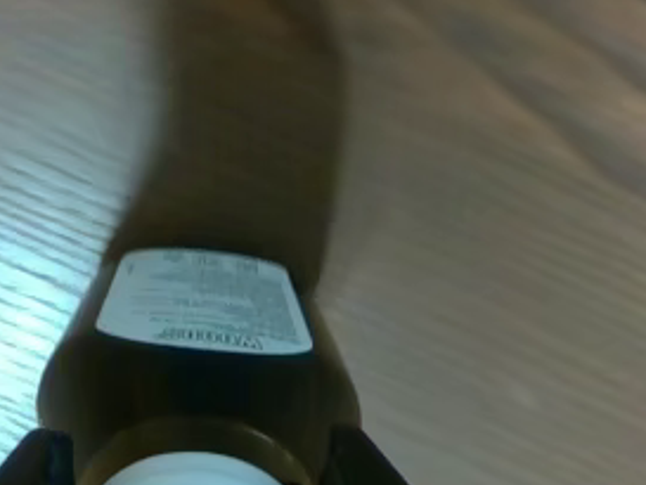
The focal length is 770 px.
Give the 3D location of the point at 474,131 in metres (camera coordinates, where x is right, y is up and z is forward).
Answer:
(0.033, 0.025, 0.183)

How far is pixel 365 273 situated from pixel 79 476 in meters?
0.106

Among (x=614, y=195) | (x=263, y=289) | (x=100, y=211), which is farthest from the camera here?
(x=614, y=195)

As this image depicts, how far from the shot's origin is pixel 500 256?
0.632 ft

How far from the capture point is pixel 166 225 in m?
0.176

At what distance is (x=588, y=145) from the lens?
188 mm

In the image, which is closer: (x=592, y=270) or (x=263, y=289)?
(x=263, y=289)

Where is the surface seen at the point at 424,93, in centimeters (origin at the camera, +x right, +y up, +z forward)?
(2.2, 3.4, 17.8)

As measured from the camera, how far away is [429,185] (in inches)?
7.26

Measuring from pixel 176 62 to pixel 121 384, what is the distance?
0.088m

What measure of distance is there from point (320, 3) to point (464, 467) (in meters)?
0.121

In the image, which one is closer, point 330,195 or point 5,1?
point 5,1

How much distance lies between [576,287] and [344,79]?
76mm

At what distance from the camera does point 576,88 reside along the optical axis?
0.184 meters

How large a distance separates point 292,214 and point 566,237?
0.213ft

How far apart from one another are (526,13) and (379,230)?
0.189 feet

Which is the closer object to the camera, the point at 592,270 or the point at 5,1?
the point at 5,1

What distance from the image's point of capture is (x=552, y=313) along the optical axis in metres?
0.199

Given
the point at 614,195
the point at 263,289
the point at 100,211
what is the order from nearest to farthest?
1. the point at 263,289
2. the point at 100,211
3. the point at 614,195

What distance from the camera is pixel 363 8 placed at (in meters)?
0.170

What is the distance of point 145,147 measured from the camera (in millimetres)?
170

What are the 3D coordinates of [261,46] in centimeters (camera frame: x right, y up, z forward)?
(-1.4, 4.3, 16.8)

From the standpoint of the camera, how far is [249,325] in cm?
11.9
